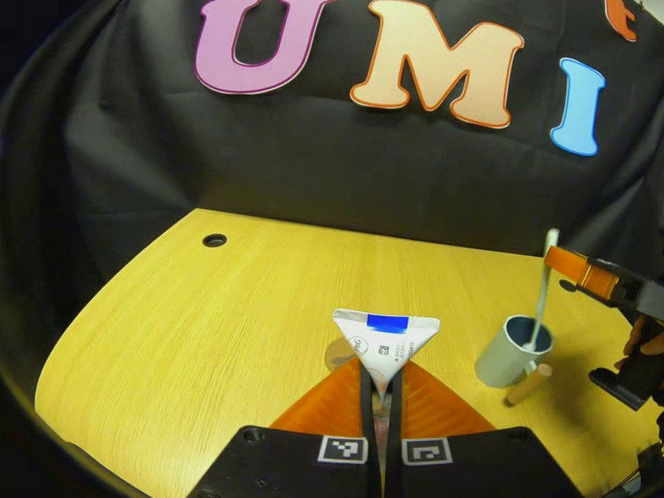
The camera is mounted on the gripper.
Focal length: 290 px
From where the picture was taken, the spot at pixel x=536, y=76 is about 0.38 meters away.
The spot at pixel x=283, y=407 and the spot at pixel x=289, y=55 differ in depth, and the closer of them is the spot at pixel x=283, y=407.
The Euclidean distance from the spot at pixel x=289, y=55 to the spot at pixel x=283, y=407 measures 0.63 meters.
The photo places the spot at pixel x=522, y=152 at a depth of 0.49 meters.
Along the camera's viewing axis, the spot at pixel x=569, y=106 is 0.40 meters out.
